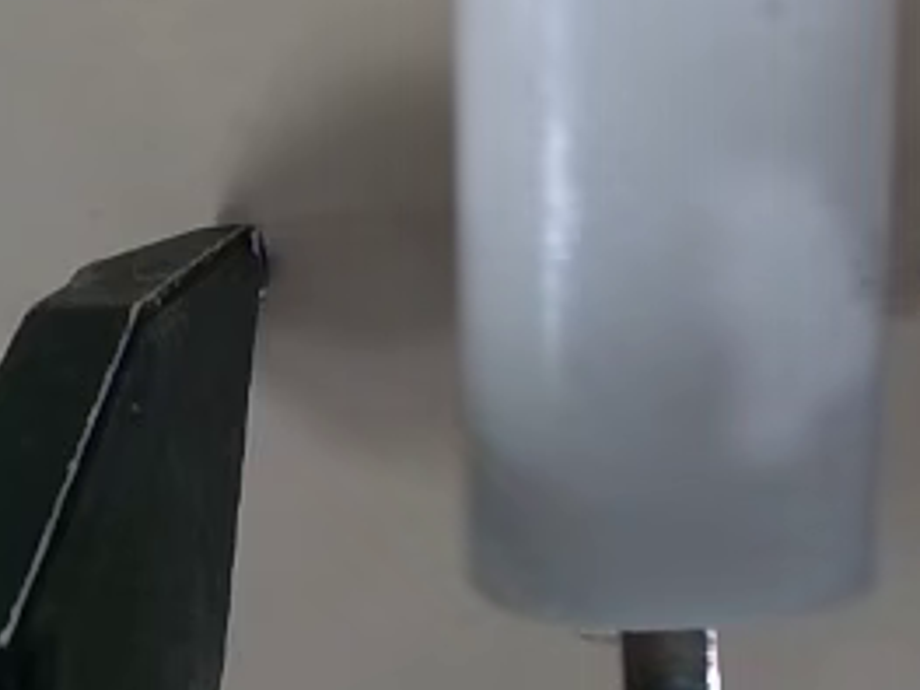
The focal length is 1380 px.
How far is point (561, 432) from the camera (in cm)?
8.3
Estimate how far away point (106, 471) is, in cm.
6.8
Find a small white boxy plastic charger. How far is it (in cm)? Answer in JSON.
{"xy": [683, 162], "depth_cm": 8.2}
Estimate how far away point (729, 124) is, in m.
0.082
